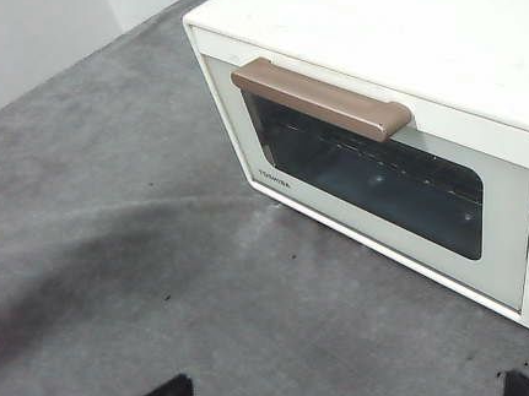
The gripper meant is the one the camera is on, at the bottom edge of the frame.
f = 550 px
The arm's lateral step to align the jaws with the handle located at [371, 118] is 0.014m to the right.
The distance from the camera to the handle located at [371, 118] is 0.330m.
From the hand camera's perspective, the handle located at [371, 118] is offset from the gripper centerline by 0.031m up.
